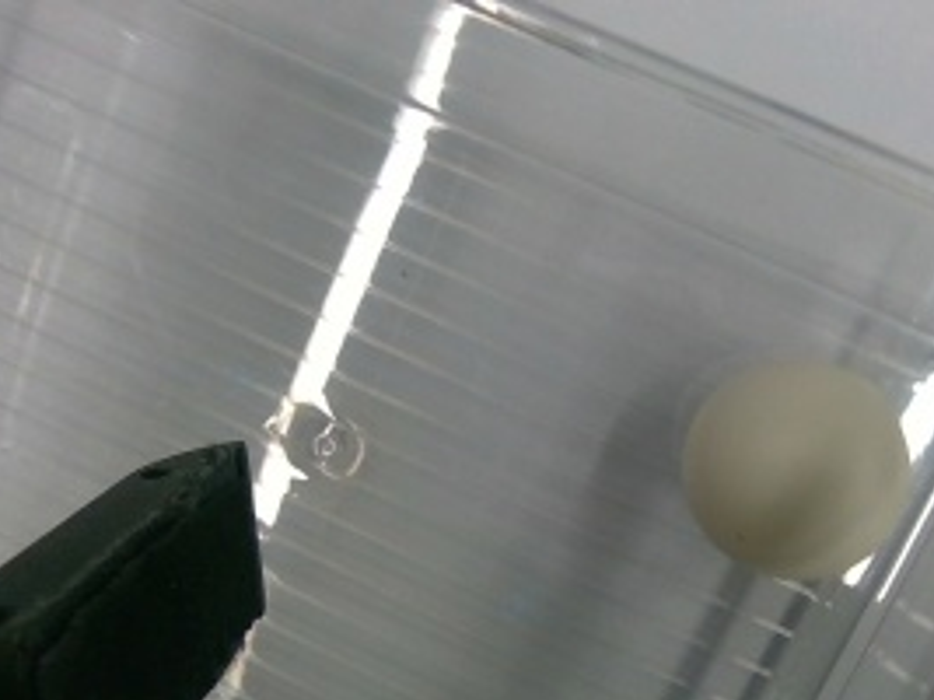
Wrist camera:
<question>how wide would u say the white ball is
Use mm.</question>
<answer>48 mm</answer>
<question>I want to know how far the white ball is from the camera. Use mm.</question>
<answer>160 mm</answer>
